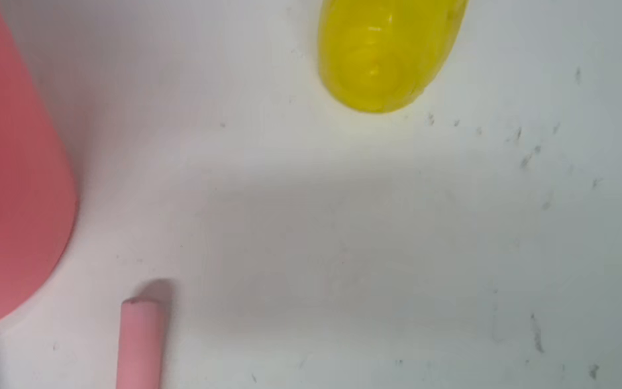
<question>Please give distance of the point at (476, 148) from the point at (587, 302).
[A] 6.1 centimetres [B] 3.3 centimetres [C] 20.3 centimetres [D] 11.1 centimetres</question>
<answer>D</answer>
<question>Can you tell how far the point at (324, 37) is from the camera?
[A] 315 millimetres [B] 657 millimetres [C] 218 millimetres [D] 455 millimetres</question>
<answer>A</answer>
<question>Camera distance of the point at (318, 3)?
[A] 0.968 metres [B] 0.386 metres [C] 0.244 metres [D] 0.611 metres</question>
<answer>B</answer>
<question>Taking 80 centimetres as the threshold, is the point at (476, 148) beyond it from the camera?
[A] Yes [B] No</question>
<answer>B</answer>
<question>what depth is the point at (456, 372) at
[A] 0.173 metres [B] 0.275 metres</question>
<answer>B</answer>
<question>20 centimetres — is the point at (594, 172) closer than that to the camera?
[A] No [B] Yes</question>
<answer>A</answer>
